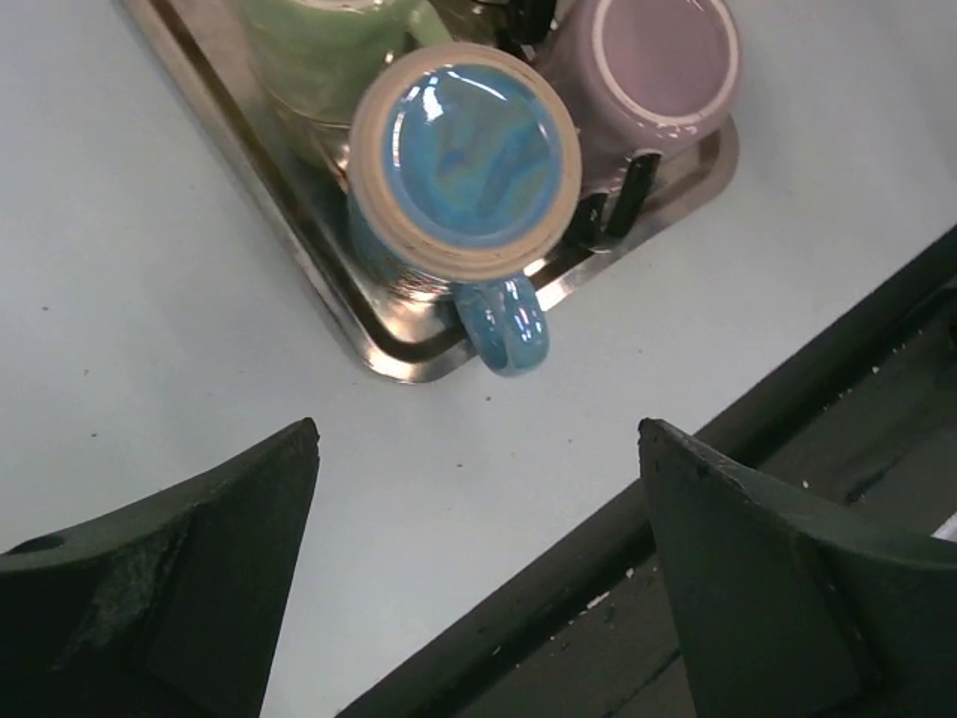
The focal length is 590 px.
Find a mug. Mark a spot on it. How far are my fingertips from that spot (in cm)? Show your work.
Where the fingertips would meet: pixel (476, 433), depth: about 14.9 cm
Mug: pixel (464, 141), depth: about 20.2 cm
Ahead = object depth - fingertip depth = 20.2 - 14.9 = 5.3 cm
Right of the fingertips: about -0.5 cm
Down from the fingertips: about -9.5 cm
Total distance = sqrt(ahead^2 + right^2 + down^2) = sqrt(5.3^2 + (-0.5)^2 + (-9.5)^2) = 10.9 cm
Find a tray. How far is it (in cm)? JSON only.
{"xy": [410, 343], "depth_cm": 30.8}
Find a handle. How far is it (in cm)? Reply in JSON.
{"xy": [500, 313], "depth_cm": 22.8}
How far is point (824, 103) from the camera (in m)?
0.369
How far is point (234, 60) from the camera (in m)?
0.288
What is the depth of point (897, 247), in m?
0.384
